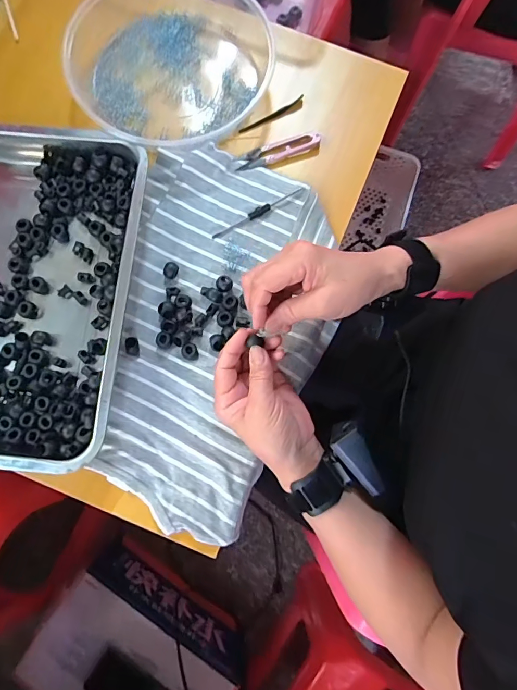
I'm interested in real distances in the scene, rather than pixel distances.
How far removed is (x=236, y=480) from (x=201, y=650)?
19.07 inches

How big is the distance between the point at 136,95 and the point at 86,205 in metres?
0.147

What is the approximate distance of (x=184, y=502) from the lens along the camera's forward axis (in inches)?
15.47

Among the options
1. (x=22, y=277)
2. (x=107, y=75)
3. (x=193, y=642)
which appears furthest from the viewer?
(x=193, y=642)

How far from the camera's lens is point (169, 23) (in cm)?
48.7

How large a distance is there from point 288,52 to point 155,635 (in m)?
0.892

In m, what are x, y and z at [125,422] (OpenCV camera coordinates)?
(-0.136, 0.079, 0.409)

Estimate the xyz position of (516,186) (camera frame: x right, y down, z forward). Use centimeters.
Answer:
(67.1, -41.1, 106.1)

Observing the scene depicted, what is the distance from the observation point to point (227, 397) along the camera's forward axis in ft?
1.233

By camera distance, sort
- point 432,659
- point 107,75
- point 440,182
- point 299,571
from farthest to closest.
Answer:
point 440,182 → point 299,571 → point 107,75 → point 432,659

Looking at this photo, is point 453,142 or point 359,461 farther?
point 453,142

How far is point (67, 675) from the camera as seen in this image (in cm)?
66.0

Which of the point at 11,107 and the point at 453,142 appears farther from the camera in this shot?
the point at 453,142

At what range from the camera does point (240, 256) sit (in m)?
0.443

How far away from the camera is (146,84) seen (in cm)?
47.4

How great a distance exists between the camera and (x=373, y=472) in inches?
14.57

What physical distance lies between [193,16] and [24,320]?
413mm

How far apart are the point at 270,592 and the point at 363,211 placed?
92.4 centimetres

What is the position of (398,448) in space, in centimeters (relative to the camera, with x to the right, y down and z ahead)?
(15.1, 11.2, 43.6)

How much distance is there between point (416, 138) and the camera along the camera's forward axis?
1095mm

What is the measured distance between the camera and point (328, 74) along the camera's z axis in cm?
49.9

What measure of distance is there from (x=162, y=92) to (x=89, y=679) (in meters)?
0.884

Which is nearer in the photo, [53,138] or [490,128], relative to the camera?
[53,138]
